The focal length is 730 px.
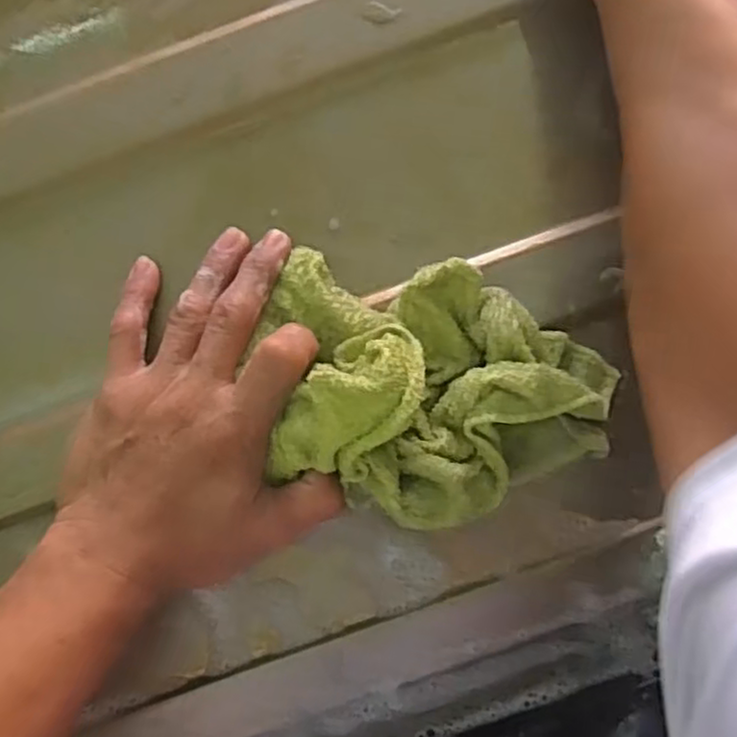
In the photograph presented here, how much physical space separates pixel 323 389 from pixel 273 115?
0.16 meters

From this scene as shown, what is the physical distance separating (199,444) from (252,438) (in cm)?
2.4

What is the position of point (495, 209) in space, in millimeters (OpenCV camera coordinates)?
(64, -79, 369)

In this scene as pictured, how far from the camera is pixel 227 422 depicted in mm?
324

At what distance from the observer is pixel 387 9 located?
37.3 centimetres

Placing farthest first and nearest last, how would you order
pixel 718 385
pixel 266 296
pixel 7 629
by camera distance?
pixel 266 296, pixel 7 629, pixel 718 385

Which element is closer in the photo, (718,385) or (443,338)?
(718,385)

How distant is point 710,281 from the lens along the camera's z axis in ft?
0.87

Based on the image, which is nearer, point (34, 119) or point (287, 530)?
point (287, 530)

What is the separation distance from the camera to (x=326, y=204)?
0.37m

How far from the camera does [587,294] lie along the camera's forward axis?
36.0cm

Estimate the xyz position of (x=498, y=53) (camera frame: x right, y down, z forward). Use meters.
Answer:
(0.064, -0.156, 0.367)

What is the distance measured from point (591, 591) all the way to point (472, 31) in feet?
0.93

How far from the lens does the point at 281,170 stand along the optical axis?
376 mm

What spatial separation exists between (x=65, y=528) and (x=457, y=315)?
0.20m

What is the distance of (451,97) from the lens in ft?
1.21

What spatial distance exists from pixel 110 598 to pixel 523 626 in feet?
0.64

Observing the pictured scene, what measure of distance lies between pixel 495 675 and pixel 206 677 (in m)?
0.15

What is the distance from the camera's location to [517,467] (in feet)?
1.18

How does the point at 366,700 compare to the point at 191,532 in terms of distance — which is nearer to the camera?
the point at 191,532

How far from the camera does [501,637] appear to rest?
0.36 m

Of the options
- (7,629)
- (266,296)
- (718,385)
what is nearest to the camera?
(718,385)

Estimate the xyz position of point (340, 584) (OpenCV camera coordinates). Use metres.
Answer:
(-0.014, 0.109, 0.360)
